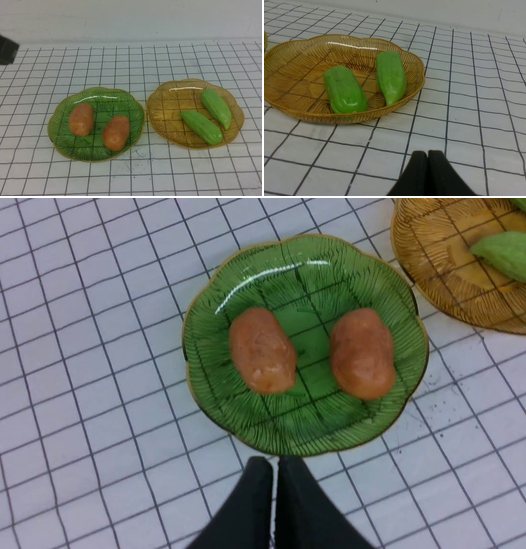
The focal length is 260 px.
The amber plate at (287, 109) lies at roughly 33.1 cm from the camera.
In this image, the depth of pixel (408, 138) is roughly 33.9 cm.
The distance from the camera to pixel (280, 76) is 43.3 cm.
